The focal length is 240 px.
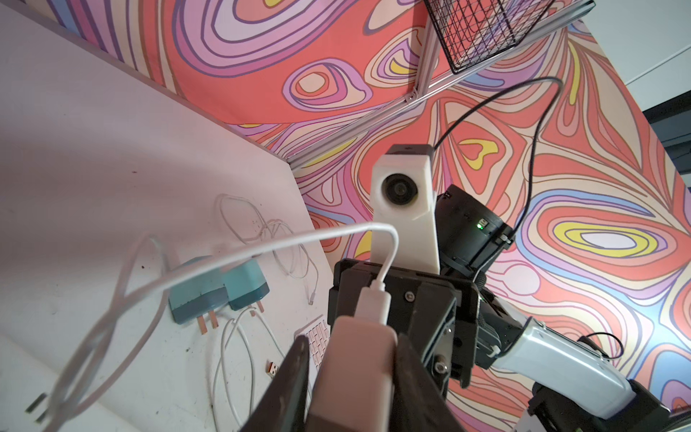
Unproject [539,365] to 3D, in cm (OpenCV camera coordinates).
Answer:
(22.1, 16.5, 27.6)

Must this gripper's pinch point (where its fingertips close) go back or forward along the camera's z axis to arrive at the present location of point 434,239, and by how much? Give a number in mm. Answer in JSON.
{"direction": "forward", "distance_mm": 62}

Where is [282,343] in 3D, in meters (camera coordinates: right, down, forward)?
(-0.093, 0.176, 0.347)

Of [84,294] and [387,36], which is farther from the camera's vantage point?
[387,36]

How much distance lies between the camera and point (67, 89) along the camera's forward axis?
0.688 ft

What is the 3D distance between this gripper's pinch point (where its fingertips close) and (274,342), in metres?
0.280

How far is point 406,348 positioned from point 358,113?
2.351 feet

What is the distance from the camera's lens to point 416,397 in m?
0.065

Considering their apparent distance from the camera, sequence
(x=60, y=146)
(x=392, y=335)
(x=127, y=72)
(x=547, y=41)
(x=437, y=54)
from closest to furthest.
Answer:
(x=392, y=335)
(x=60, y=146)
(x=127, y=72)
(x=437, y=54)
(x=547, y=41)

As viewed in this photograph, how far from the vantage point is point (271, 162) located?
0.597m

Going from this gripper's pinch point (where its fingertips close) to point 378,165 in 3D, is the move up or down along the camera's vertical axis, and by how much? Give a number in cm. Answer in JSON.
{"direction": "up", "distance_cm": 7.7}

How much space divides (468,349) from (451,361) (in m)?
0.013

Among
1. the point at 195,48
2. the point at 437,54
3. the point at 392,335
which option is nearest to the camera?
the point at 392,335

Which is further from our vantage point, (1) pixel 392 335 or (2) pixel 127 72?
(2) pixel 127 72

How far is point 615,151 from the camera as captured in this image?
2.087ft

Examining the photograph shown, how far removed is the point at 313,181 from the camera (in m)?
0.805

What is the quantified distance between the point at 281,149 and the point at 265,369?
0.557 m

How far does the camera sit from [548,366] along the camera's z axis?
274 millimetres

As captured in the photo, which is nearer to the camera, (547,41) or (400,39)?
(400,39)

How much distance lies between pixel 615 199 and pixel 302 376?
90.9 cm

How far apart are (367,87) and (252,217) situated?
439 millimetres

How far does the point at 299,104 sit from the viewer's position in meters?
0.563

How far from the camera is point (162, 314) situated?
0.206 meters

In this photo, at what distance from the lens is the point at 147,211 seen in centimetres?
23.3

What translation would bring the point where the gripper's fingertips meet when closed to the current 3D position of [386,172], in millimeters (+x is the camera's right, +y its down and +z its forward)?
(23, -72, 47)

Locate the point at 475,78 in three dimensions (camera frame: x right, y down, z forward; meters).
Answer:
(0.387, -0.377, 0.724)

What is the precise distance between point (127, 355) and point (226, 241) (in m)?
0.164
